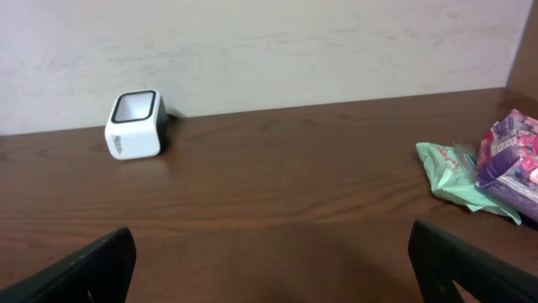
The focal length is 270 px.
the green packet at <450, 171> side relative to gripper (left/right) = right
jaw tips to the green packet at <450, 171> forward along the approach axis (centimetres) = 22
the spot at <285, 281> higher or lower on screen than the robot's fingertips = lower
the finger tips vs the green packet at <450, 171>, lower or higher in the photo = lower
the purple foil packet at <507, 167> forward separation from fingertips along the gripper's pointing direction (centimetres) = 17
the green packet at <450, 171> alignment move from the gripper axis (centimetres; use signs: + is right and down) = (+22, +9)
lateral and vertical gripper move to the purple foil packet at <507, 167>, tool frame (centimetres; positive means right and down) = (+24, +6)
